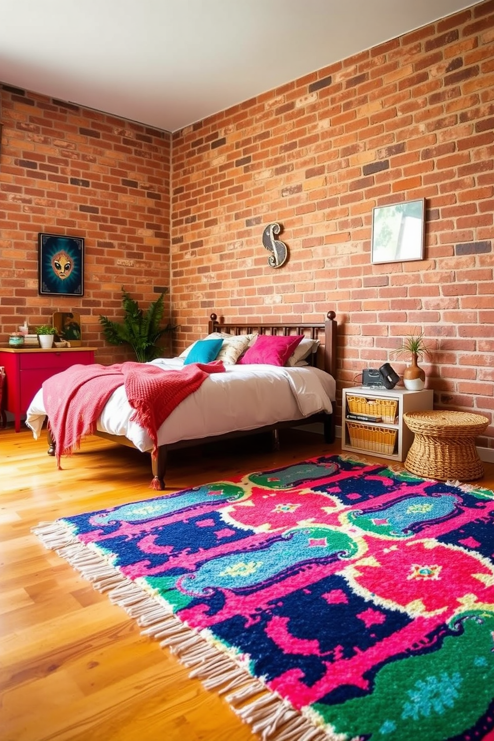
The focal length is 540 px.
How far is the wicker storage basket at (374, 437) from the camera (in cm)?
375.0
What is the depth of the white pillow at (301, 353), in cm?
435.2
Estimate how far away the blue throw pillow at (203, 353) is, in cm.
457.0
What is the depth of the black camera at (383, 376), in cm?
384.8
